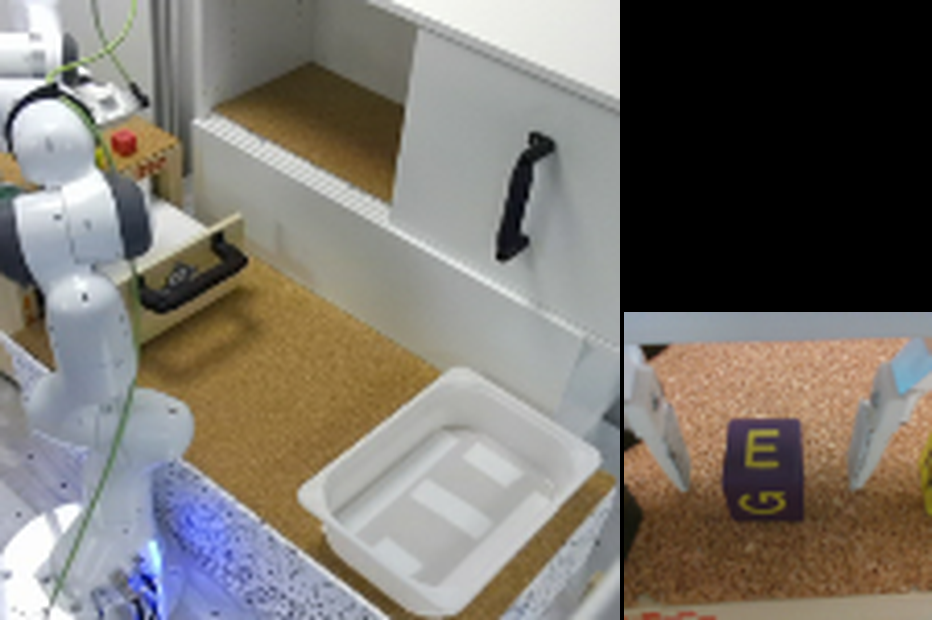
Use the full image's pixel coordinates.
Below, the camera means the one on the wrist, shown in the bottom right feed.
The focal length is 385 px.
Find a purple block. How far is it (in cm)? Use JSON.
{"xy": [764, 471], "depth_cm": 16.2}
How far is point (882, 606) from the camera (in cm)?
16.4
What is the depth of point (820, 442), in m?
0.21
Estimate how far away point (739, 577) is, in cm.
16.9
